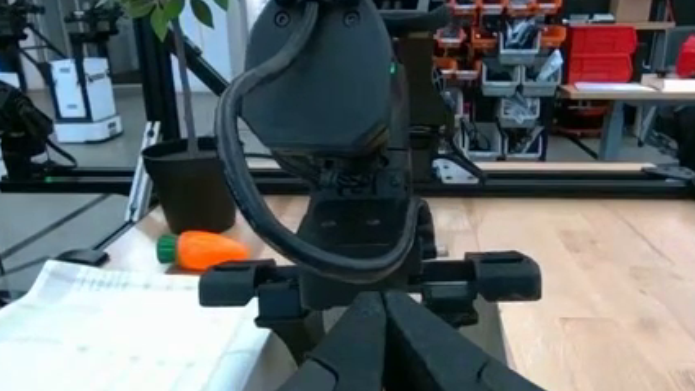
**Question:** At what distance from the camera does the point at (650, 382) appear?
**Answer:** The camera is 36.0 cm from the point at (650, 382).

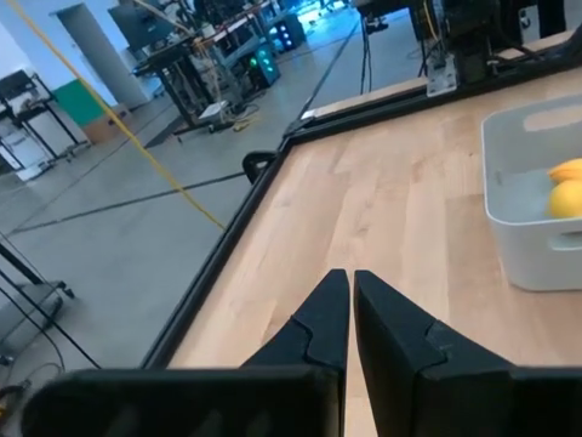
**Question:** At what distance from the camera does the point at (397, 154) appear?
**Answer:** The camera is 59.2 cm from the point at (397, 154).

